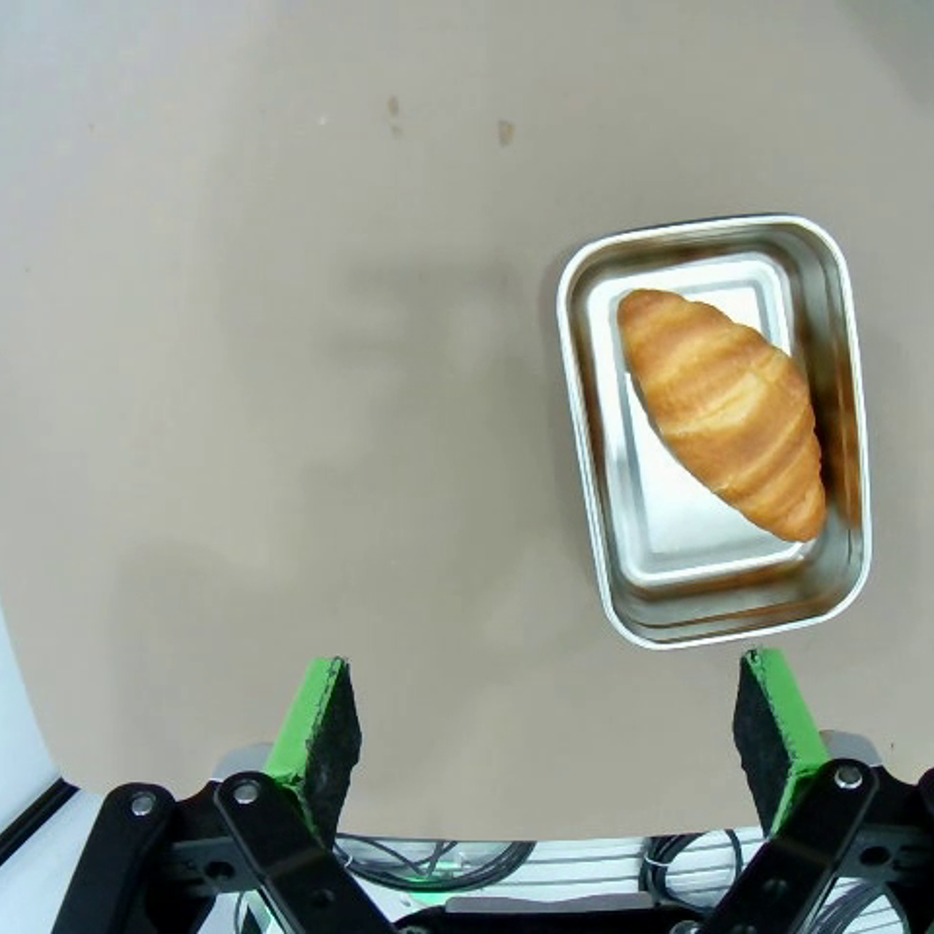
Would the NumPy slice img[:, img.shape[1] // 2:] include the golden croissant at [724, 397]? yes
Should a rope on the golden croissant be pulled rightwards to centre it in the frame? no
